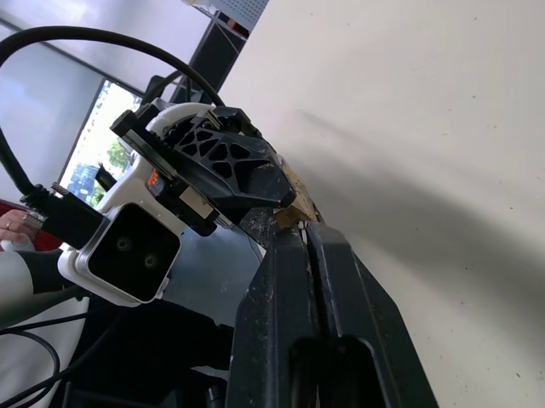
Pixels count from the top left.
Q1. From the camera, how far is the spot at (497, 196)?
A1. 0.166 metres

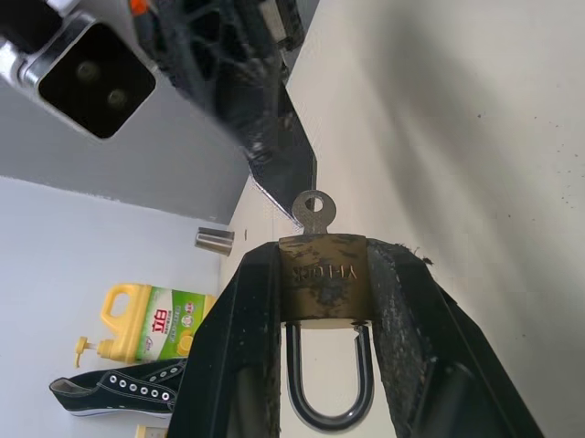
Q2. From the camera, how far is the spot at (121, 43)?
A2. 0.140 metres

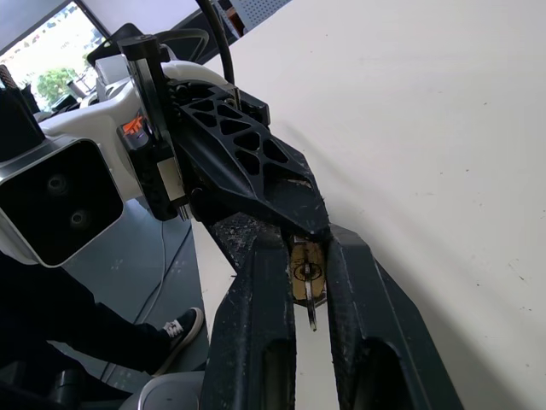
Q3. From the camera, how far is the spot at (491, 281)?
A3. 0.160 metres

